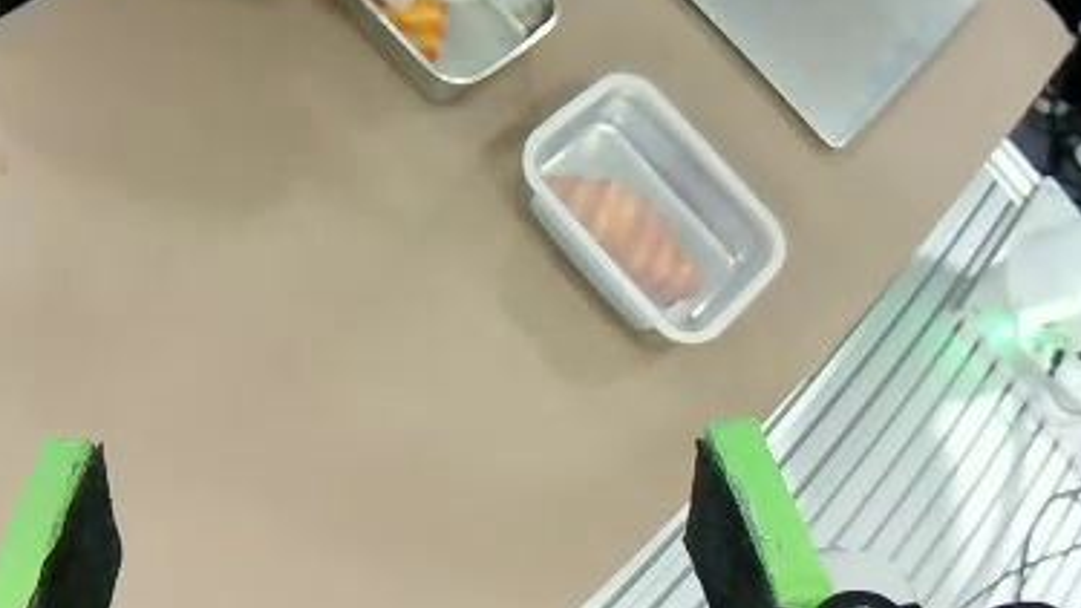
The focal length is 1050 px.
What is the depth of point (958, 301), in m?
0.970
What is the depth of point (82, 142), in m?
0.725
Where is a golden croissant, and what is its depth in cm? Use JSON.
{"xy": [624, 223], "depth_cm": 74.3}
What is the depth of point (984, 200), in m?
1.027
